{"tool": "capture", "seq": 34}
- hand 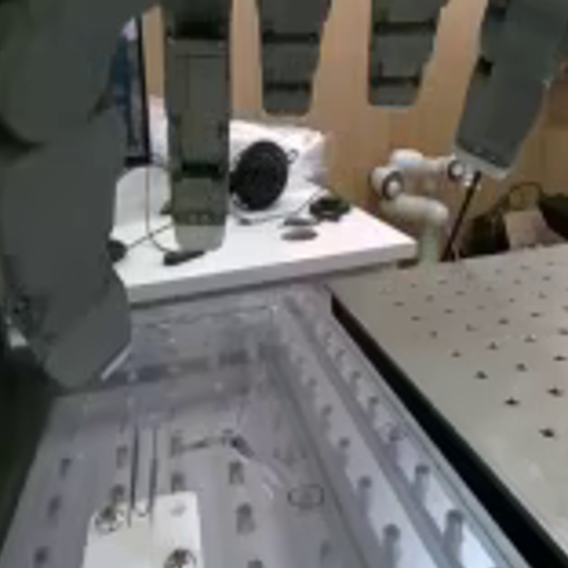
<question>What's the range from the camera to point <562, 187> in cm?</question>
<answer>The camera is 305 centimetres from point <562, 187>.</answer>
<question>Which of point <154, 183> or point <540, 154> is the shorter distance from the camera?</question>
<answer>Point <154, 183> is closer to the camera.</answer>
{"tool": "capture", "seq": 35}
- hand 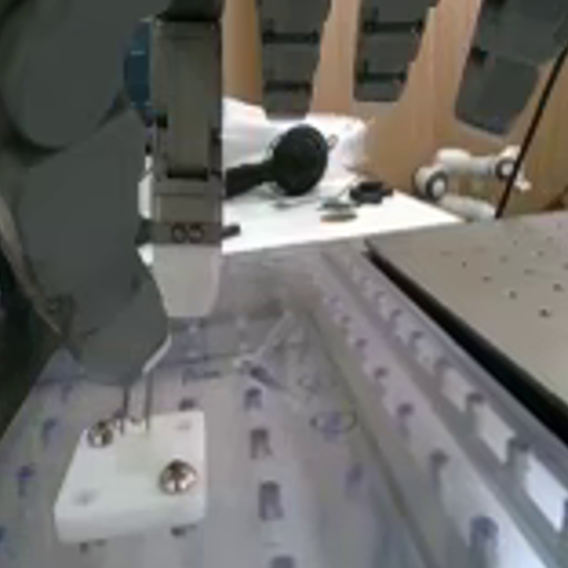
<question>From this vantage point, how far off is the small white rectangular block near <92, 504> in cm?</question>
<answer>Around 13 centimetres.</answer>
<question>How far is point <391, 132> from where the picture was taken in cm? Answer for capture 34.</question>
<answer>Point <391, 132> sits about 283 centimetres away.</answer>
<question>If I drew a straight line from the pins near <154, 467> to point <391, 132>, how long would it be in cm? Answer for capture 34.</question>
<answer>Straight line: 278 centimetres.</answer>
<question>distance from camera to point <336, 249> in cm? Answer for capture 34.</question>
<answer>Roughly 74 centimetres.</answer>
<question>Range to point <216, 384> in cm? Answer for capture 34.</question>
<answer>About 28 centimetres.</answer>
